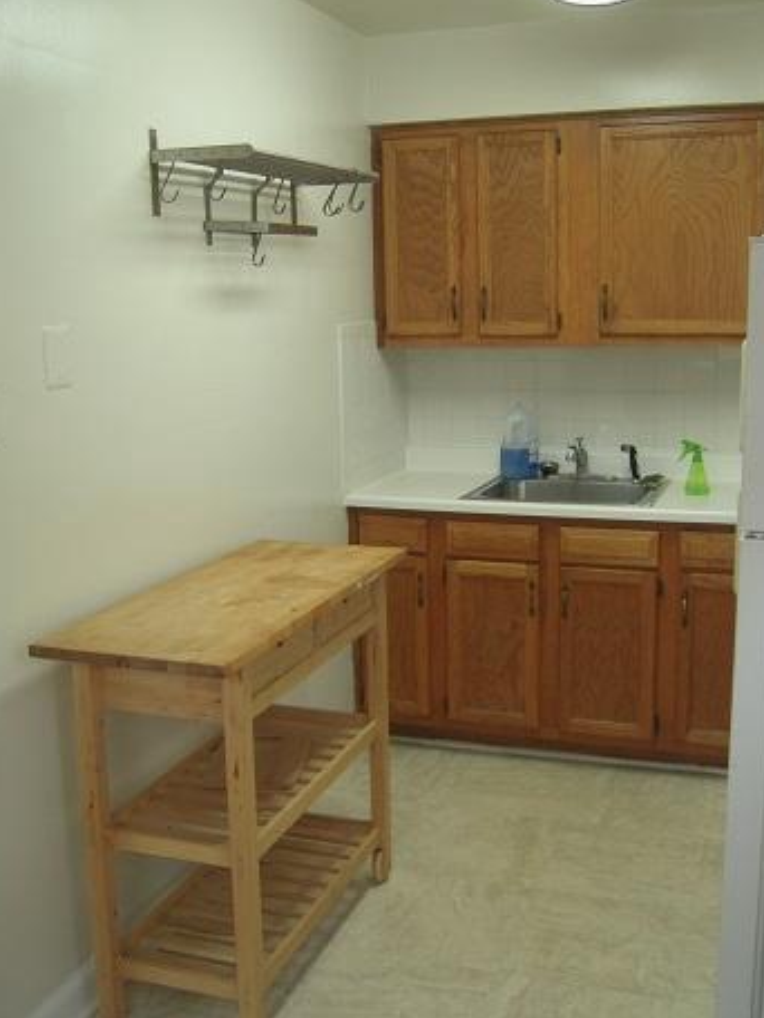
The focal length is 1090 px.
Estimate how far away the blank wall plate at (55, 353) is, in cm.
220.6
